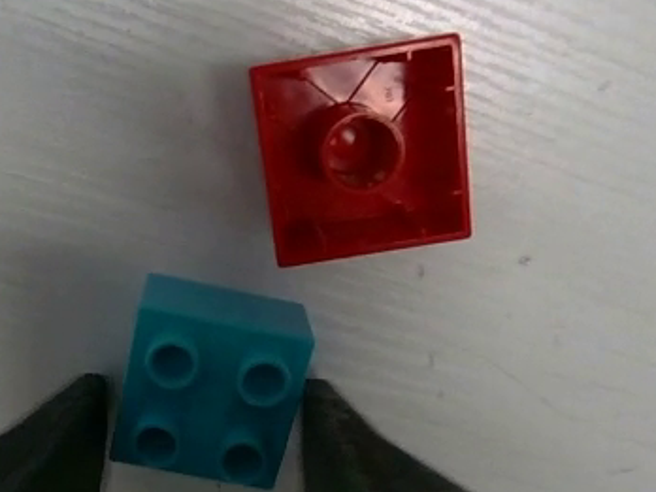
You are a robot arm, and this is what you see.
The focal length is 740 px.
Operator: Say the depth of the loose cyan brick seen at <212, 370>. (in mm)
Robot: The loose cyan brick seen at <212, 370> sits about 130 millimetres away.
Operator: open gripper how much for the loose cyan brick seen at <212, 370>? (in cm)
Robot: roughly 3.1 centimetres
